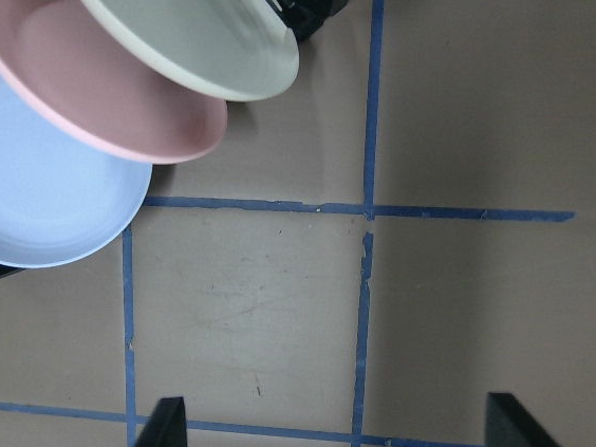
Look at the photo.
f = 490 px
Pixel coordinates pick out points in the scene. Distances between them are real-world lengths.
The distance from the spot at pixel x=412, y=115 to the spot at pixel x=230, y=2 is 188 mm.
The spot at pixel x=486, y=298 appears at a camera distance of 467 mm.
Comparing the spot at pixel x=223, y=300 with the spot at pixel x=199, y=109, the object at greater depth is the spot at pixel x=223, y=300.
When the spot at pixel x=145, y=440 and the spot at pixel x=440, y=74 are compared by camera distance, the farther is the spot at pixel x=440, y=74.
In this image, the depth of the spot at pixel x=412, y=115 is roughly 451 mm.
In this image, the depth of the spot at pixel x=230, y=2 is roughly 419 mm.
